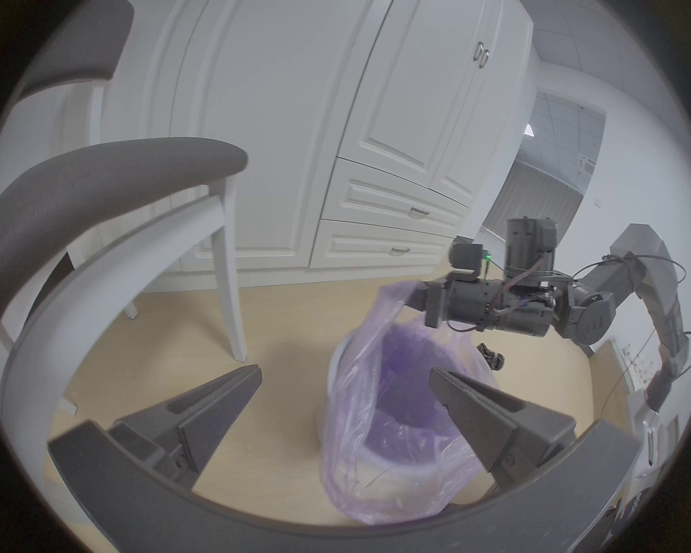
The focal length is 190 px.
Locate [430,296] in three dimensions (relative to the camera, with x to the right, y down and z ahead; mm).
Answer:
(90, 20, 186)

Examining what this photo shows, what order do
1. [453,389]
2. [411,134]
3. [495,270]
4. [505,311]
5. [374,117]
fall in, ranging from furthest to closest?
1. [495,270]
2. [411,134]
3. [374,117]
4. [505,311]
5. [453,389]

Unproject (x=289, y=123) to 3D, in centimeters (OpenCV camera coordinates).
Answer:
(-12.8, -34.9, 33.9)

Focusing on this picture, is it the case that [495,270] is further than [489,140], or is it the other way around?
[495,270]

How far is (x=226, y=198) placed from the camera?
0.618 feet

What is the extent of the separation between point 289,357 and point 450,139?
88.4 cm

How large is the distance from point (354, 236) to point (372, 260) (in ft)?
0.53

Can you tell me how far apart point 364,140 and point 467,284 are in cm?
46.0

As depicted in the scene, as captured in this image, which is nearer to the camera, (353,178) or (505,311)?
(505,311)

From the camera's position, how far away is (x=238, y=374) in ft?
0.25

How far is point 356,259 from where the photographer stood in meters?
0.72

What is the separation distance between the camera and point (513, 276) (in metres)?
0.15

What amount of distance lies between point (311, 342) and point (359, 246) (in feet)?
1.23

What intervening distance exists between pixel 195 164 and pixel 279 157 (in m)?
0.35

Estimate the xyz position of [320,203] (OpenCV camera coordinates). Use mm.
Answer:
(-71, -210, 511)

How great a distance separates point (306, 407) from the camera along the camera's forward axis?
360mm

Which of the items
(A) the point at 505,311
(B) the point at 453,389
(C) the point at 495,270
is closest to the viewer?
(B) the point at 453,389

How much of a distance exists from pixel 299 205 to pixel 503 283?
484mm

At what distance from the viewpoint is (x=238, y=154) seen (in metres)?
0.15

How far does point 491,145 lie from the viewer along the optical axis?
2.002 ft

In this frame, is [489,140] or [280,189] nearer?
[280,189]

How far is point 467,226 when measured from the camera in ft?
6.54

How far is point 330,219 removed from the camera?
56.0 cm
